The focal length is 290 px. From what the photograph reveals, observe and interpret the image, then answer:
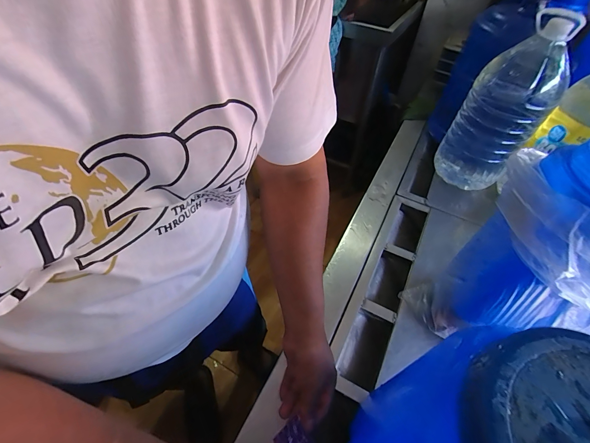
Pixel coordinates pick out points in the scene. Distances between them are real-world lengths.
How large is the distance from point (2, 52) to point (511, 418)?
293 mm

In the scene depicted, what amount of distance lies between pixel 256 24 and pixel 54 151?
5.65 inches

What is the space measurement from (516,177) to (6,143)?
0.490 m

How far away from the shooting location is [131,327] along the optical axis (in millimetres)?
263

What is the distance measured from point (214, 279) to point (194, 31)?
0.228 m

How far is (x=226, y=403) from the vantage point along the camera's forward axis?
107.4 cm

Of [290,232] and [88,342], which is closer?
[88,342]

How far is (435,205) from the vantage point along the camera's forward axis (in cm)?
86.9

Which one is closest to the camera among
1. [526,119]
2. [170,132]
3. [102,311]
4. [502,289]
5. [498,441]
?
[498,441]

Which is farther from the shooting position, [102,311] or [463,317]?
[463,317]

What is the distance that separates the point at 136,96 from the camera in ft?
0.560

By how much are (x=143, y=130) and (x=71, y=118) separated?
36mm

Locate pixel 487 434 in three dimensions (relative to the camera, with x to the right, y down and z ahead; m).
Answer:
(0.094, 0.105, 0.138)

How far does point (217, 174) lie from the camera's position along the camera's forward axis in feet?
0.767

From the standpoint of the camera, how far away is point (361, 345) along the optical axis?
655 millimetres

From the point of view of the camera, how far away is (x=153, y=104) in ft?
0.579

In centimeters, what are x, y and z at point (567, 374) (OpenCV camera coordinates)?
(15.2, 8.5, 15.6)

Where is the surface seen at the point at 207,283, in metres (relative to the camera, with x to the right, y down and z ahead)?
(-0.093, 0.067, 0.306)

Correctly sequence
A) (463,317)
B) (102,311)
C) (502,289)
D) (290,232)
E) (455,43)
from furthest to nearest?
(455,43) > (463,317) > (502,289) > (290,232) > (102,311)

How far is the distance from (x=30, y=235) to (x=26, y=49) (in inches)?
3.75

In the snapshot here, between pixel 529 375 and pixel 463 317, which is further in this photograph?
pixel 463 317

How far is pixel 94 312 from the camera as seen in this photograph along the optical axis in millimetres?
241

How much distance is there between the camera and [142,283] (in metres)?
0.244
